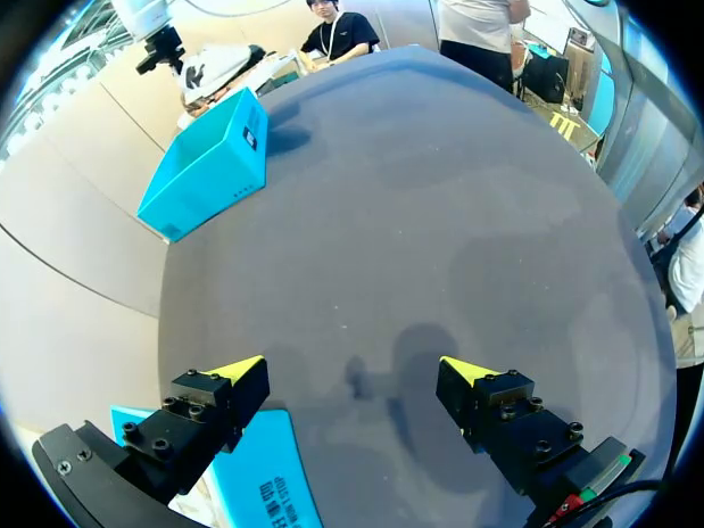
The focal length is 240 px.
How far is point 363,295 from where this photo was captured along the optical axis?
0.298 metres

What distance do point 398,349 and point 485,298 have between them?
0.119 meters

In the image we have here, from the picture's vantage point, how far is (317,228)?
0.366 metres

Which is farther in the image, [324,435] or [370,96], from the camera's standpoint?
[370,96]

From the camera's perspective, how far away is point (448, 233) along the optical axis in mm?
299

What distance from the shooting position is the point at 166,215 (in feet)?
1.368

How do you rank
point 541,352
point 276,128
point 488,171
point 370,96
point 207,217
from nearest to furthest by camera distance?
1. point 541,352
2. point 488,171
3. point 207,217
4. point 370,96
5. point 276,128

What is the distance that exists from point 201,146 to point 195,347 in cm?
65.6

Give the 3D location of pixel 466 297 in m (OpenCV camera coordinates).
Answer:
(0.135, 0.039, 0.259)

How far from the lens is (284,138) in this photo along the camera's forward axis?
52.5 centimetres

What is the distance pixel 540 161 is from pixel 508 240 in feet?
0.661

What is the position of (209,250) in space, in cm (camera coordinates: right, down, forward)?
(-29.0, -2.8, 43.1)

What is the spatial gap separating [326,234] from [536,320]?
0.310 m

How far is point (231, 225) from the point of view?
43.9cm

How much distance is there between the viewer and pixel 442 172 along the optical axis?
0.344 meters

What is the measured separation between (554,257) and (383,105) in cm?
47.8

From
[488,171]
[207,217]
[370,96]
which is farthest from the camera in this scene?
[370,96]

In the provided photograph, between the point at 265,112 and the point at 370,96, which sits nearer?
the point at 370,96

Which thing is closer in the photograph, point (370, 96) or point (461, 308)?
point (461, 308)

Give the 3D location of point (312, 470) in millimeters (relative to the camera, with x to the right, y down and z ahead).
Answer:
(-51, 257, 215)

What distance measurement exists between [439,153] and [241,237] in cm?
38.5

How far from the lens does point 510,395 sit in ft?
0.186

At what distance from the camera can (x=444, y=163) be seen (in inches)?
13.85
